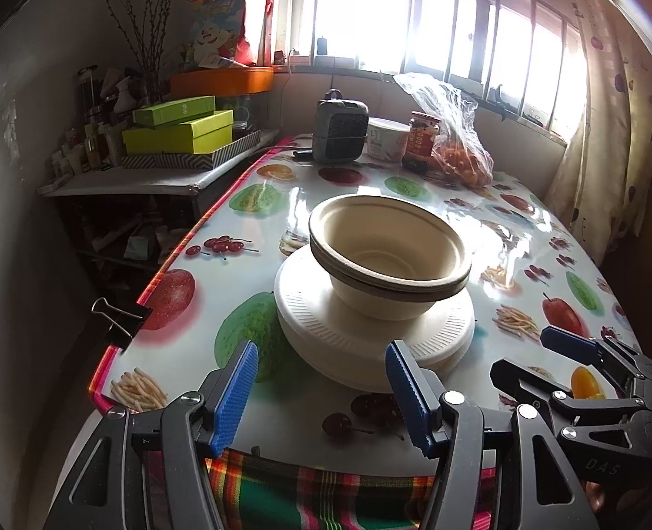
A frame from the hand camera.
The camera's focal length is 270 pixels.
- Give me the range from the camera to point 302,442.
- The depth is 147 mm.
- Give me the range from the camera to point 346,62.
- The depth is 653 mm.
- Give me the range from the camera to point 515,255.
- The depth is 341 mm.
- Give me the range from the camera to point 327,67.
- The depth is 667 mm.
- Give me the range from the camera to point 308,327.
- The depth is 183 mm.
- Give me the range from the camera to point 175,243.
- The depth is 632 mm.
